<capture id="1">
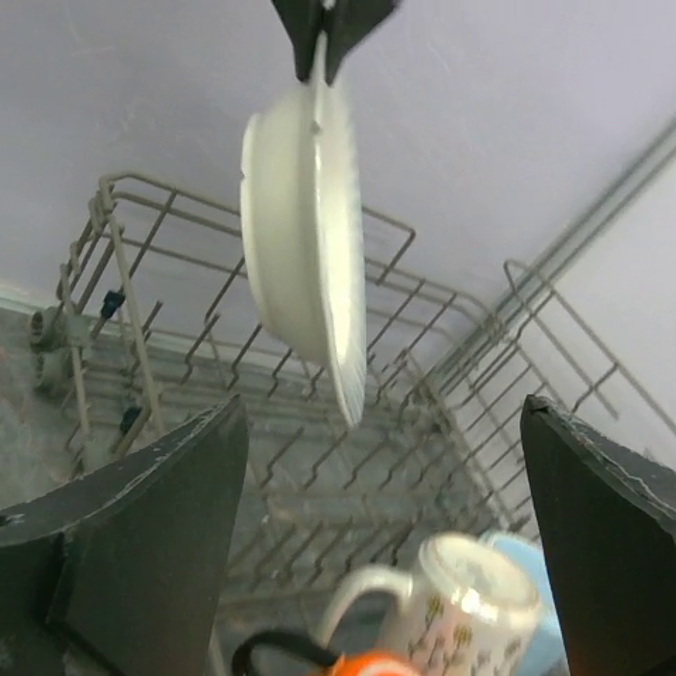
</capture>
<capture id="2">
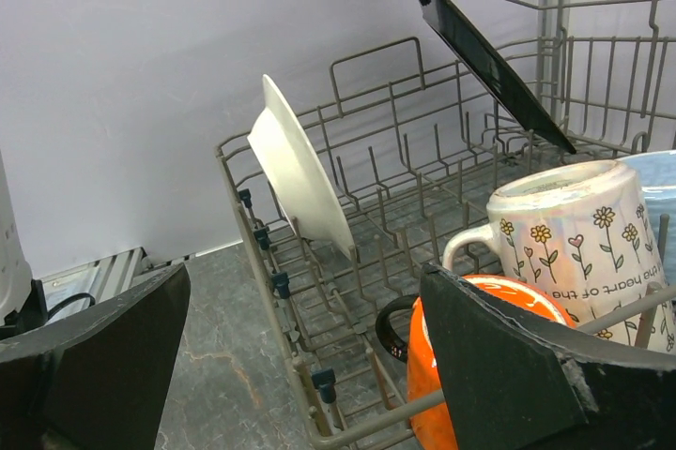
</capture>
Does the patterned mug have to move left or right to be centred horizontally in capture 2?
left

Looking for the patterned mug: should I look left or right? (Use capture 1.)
right

